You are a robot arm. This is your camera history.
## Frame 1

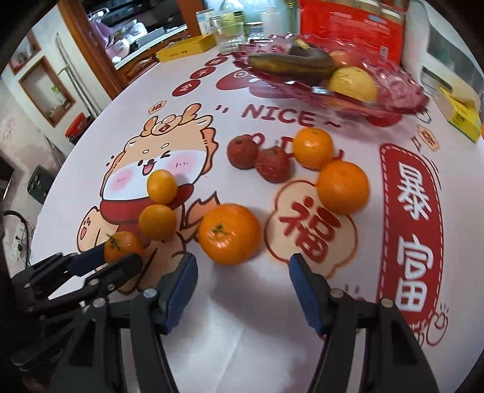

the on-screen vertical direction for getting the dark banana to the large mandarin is down
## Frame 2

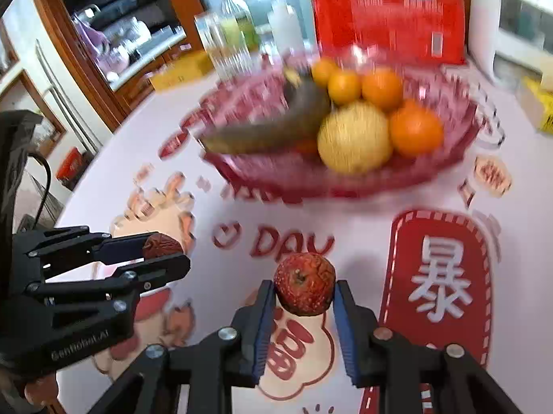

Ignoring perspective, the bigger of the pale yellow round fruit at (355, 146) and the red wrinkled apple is the pale yellow round fruit.
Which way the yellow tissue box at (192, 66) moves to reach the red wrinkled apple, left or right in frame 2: right.
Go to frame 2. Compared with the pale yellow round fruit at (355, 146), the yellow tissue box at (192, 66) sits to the left in the photo.
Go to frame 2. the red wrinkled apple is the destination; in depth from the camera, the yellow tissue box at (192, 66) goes closer
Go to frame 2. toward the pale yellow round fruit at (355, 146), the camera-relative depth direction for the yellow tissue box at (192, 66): closer
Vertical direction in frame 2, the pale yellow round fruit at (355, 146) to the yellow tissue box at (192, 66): up.
